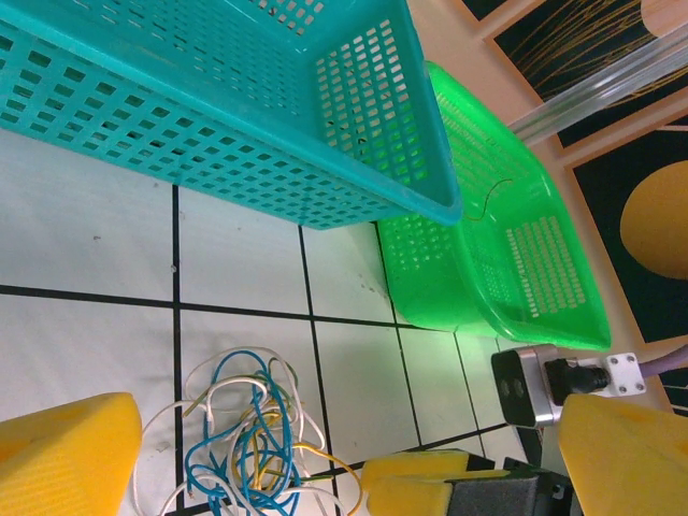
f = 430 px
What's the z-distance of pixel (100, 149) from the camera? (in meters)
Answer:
0.209 metres.
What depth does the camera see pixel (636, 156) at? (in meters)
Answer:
0.673 metres.
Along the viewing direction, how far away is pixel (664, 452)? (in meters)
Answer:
0.067 metres.
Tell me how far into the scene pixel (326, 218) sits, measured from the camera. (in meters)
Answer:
0.302 metres.
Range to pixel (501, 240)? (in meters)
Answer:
0.626 metres.
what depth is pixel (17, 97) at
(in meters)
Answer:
0.168 metres.
